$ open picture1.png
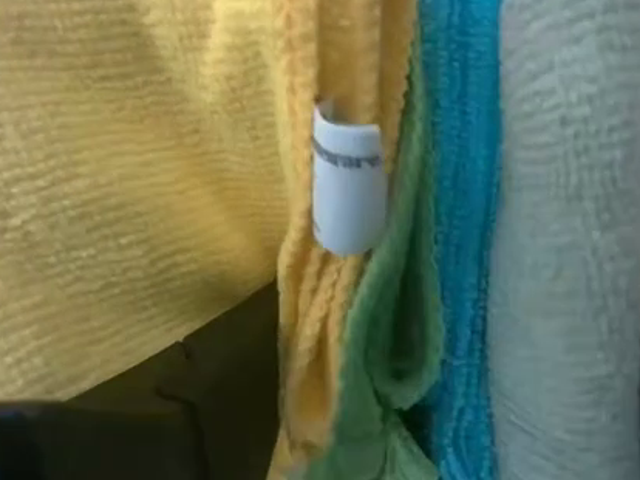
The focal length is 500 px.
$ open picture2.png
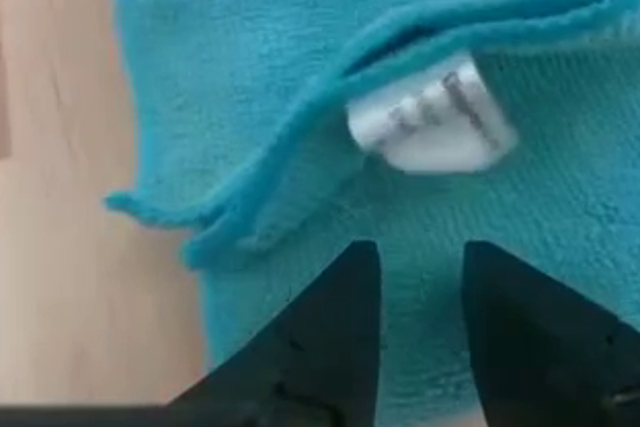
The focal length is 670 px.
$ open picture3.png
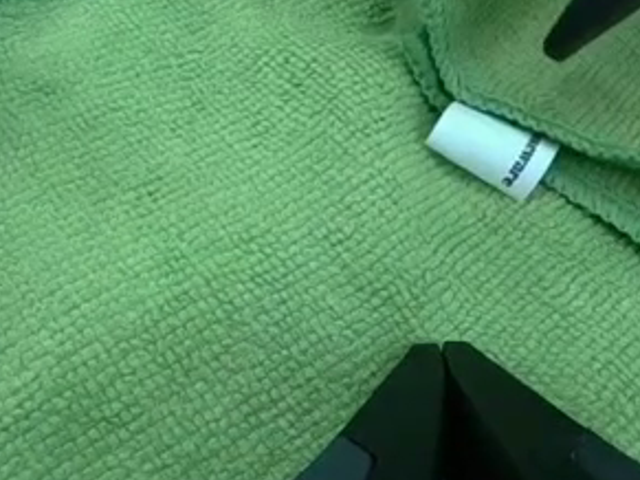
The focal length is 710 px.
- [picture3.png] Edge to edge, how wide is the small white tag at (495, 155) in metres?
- 0.011 m
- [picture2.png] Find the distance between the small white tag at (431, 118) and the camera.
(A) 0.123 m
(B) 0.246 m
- A
